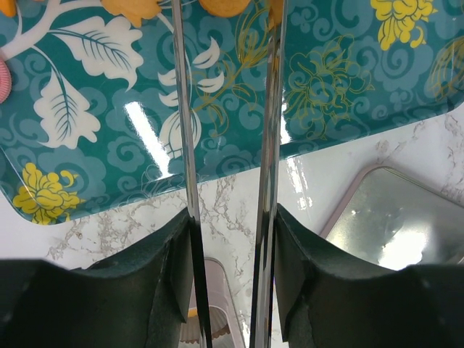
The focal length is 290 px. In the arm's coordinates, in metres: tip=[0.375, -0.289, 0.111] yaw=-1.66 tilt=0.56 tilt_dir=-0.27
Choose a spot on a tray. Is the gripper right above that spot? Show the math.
Tray: at (90, 134)
Going straight down, the gripper lands at: (222, 163)
Error right in the image ≈ -0.100 m
Error up in the image ≈ 0.026 m
Image right, in the arm's axes = (cos(yaw), sin(yaw)) = (cos(-1.66), sin(-1.66)) = (-0.089, -0.996)
Image up, in the arm's axes = (-sin(yaw), cos(yaw)) = (0.996, -0.089)
Move = error right · image right + error up · image up = -0.100 · (-0.089, -0.996) + 0.026 · (0.996, -0.089) = (0.035, 0.097) m
Target = tip + move = (0.375, -0.289) + (0.035, 0.097) = (0.410, -0.192) m
Length of the move = √(0.035² + 0.097²) = 0.103 m
Lined up (within 0.02 m)? 0.103 ≥ 0.02, so no
